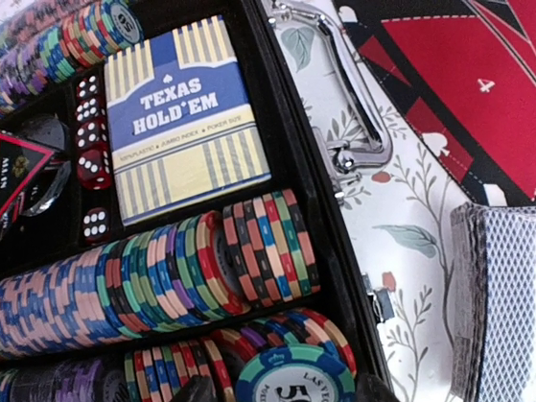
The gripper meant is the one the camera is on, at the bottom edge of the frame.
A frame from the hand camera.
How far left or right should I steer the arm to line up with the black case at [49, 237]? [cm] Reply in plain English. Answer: Best guess: 12.4 cm left.
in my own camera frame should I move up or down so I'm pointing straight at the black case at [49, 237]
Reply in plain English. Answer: It's up.
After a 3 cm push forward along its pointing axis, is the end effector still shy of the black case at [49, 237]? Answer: yep
